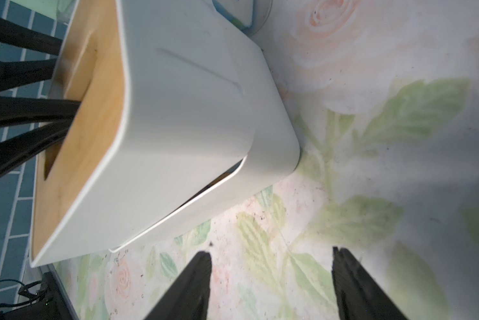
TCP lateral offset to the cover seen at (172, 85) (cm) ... 3 left
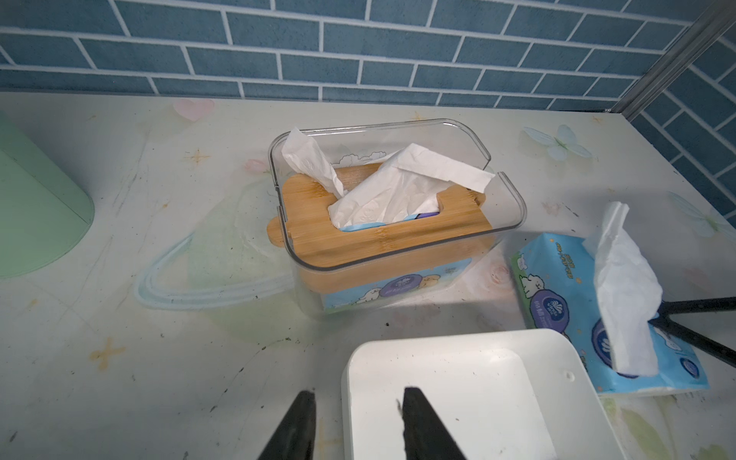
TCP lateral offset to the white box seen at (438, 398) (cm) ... 7 right
